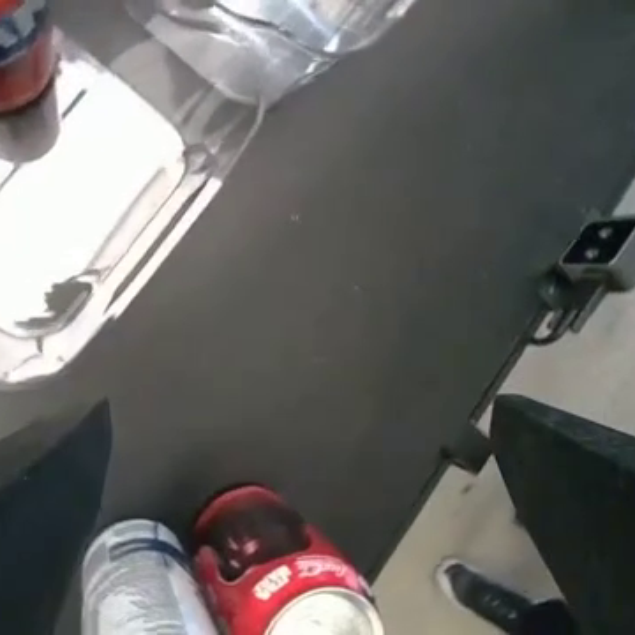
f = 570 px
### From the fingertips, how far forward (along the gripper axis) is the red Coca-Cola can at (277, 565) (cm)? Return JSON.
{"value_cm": 9.5}

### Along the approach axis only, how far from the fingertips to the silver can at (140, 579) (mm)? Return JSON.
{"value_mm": 100}

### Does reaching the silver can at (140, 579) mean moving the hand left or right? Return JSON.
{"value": "left"}

